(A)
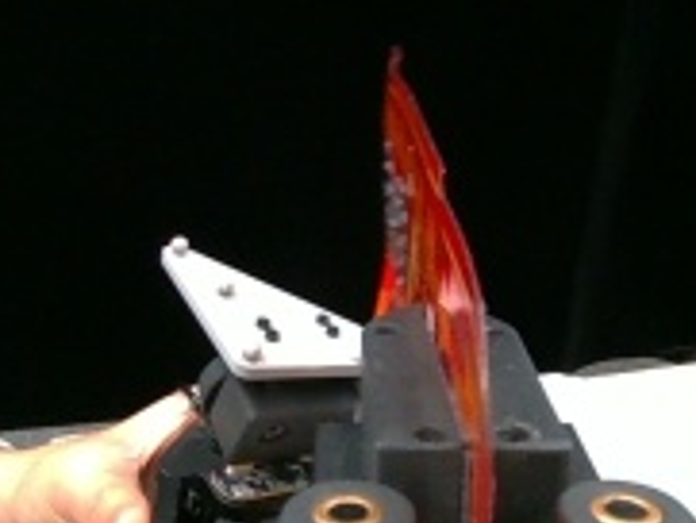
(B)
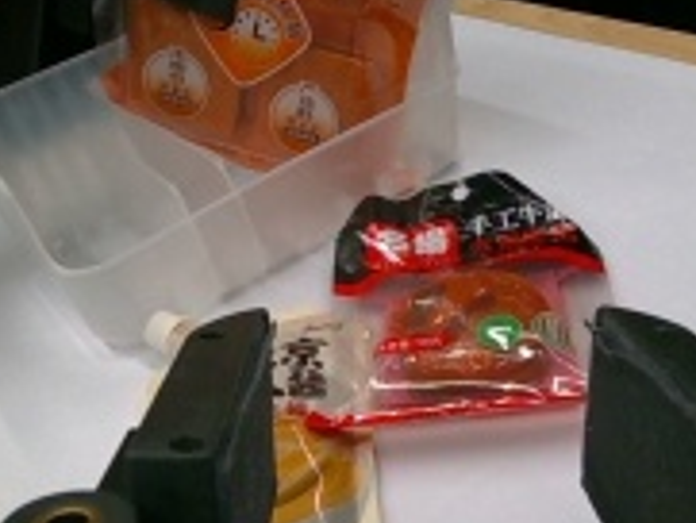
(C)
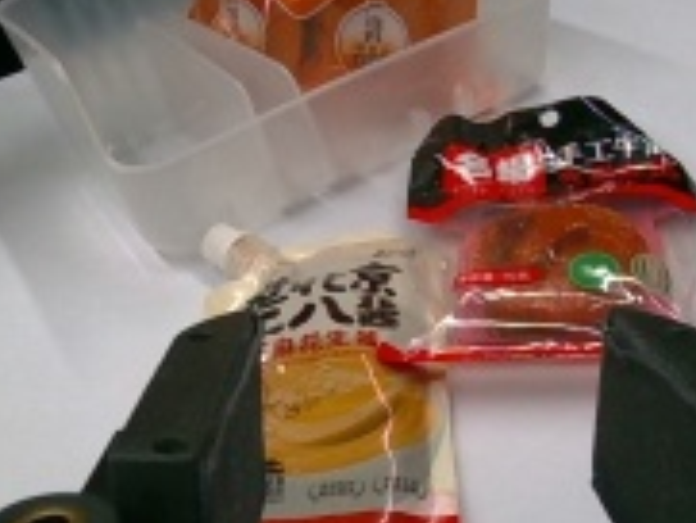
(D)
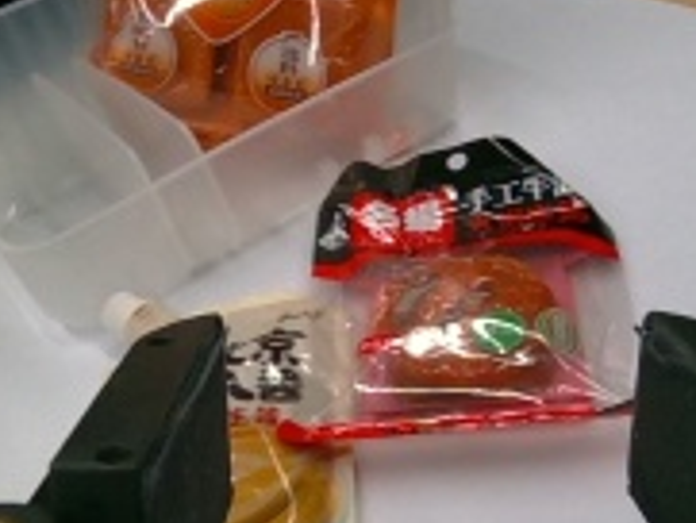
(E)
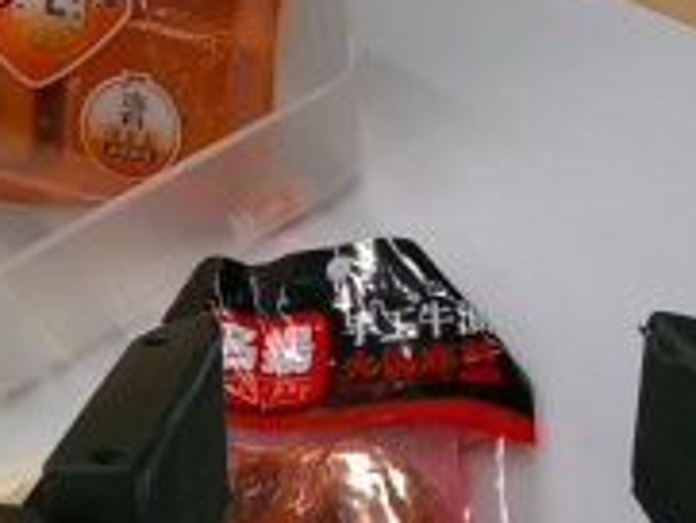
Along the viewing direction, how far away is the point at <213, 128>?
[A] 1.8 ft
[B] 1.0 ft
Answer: B
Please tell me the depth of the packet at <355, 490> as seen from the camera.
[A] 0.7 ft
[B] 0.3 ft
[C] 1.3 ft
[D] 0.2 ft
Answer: A
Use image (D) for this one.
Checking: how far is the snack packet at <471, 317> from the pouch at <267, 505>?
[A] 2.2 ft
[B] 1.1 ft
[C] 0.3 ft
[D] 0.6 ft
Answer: C
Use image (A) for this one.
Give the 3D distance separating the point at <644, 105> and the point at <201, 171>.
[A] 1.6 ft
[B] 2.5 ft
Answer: B
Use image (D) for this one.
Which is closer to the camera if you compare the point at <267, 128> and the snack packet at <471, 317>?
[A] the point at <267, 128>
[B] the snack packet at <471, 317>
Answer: B
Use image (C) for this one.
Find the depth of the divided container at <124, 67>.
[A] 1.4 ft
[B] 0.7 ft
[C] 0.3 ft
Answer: A
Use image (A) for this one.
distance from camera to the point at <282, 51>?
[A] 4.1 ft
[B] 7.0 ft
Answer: A
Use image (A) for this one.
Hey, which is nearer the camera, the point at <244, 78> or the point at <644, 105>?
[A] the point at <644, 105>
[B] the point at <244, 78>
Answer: B
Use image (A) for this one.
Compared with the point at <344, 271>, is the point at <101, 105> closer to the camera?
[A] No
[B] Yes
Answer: B
